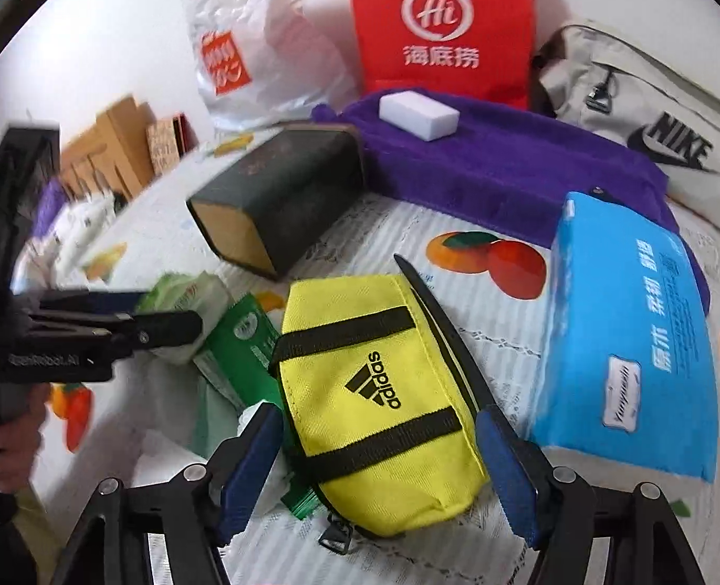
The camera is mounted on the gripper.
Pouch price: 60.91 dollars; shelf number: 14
The spot at pixel (x=406, y=229): less than 60 cm from camera? Answer yes or no. -> Yes.
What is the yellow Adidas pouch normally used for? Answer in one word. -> Storage
Let me know the depth of the white block seen at (x=418, y=114). -> 30.8 cm.
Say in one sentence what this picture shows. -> It shows a gripper's view of a table crowded with a yellow pouch, a blue pack, a dark box, a purple cloth and several bags.
What depth does the camera see the blue tissue pack seen at (x=630, y=334) at? -> 9.2 cm.
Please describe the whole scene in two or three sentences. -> A cluttered table with a fruit-patterned cover holds a yellow Adidas pouch, a blue pack, a dark box and a purple cloth with a white block on it. Behind them are a white plastic bag, a red bag and a pale Nike bag. Black gripper jaws reach in from the bottom, and another black gripper is on the left.
how far away is the blue tissue pack seen at (x=630, y=334) from the purple towel seen at (x=504, y=166) -> 23.4 cm.
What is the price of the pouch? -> 60.91 dollars
